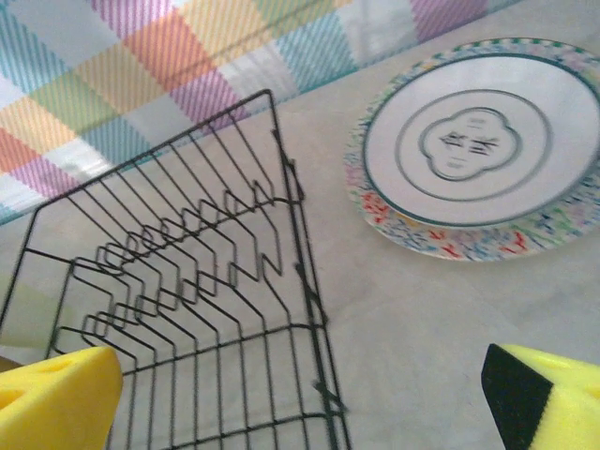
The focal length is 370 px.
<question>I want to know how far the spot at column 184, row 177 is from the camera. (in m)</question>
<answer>About 0.546m from the camera.</answer>
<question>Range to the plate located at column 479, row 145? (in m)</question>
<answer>Somewhere near 0.345m.</answer>
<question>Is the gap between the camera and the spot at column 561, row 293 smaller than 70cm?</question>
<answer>Yes.</answer>
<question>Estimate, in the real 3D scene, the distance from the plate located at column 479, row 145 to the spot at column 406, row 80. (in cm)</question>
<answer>Around 12.8cm, point to point.</answer>
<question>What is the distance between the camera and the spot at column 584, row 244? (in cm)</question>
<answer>It's roughly 28.6cm from the lens.</answer>
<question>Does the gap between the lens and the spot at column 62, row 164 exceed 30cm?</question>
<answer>Yes.</answer>
